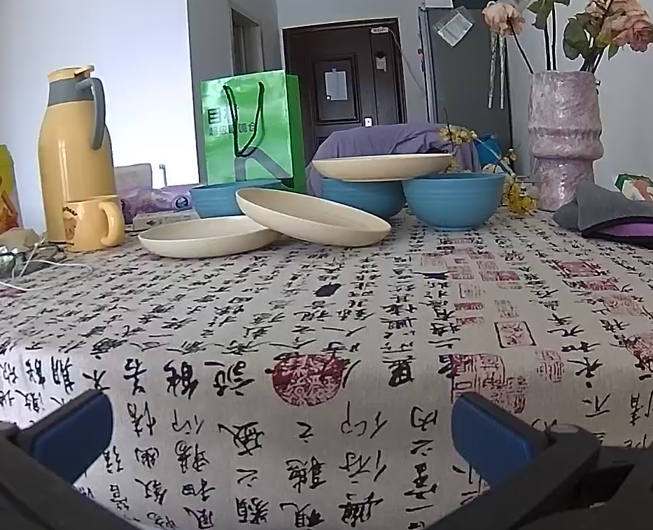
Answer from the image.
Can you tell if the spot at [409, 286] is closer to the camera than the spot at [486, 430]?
No
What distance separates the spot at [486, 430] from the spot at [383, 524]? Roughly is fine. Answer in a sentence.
A straight line from the spot at [486, 430] to the spot at [383, 524] would be 0.21 metres long.
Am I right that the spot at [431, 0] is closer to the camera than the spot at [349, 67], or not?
Yes
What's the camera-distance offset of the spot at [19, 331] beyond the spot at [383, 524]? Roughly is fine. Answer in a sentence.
From the viewpoint, the spot at [19, 331] is farther than the spot at [383, 524] by approximately 0.08 metres.
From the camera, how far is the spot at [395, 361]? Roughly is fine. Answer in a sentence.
The spot at [395, 361] sits 0.29 metres from the camera.
